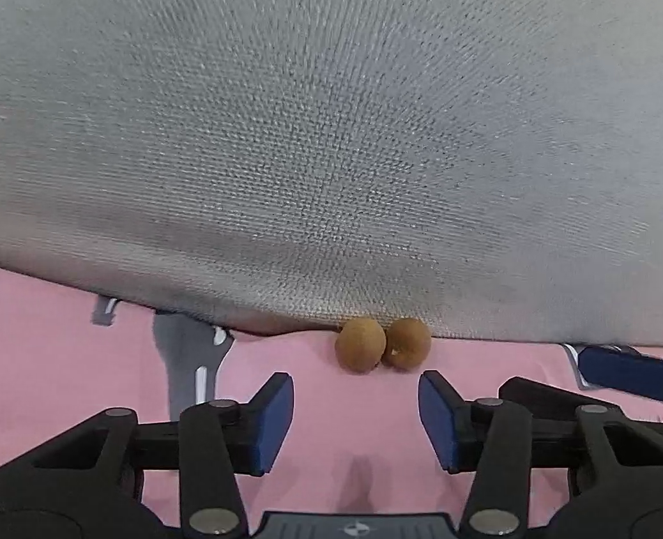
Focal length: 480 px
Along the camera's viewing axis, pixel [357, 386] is 0.240 metres out.
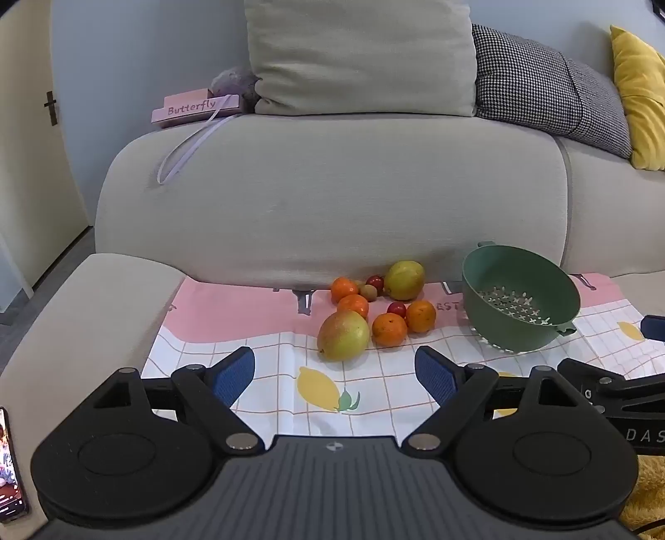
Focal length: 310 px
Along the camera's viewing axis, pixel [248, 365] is 0.120 metres out.
